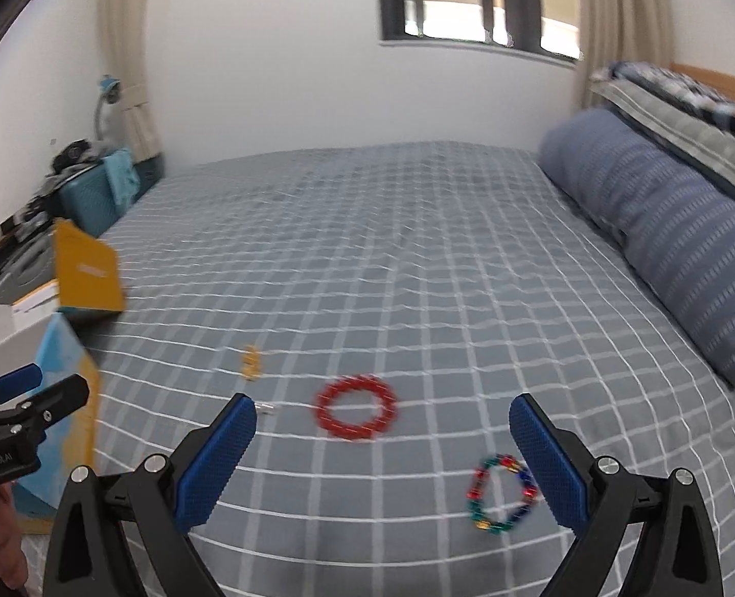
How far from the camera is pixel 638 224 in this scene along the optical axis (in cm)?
40.1

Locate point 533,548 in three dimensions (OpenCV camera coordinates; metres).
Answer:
(0.123, 0.189, 0.156)

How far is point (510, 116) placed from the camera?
35.08 inches

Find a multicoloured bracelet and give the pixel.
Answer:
(500, 492)

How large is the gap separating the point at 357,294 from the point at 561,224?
51.9cm

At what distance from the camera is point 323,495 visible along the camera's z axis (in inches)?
8.38

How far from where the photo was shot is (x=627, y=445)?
19.9 cm

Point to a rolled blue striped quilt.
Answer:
(685,244)

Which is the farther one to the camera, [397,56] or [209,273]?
[397,56]

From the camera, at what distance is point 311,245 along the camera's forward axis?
22.86 inches

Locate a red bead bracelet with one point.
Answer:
[355,407]

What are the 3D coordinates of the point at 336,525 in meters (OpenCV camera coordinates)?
(-0.027, 0.171, 0.193)

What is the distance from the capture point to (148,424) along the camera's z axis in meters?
0.263

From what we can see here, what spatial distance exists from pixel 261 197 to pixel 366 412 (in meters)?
0.733

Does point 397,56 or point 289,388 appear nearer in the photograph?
point 289,388

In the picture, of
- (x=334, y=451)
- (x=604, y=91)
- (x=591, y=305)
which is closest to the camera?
(x=334, y=451)

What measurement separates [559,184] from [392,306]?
2.279 ft

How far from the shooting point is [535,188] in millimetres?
755

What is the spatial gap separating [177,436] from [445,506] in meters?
0.262

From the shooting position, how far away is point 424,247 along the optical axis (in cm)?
54.8
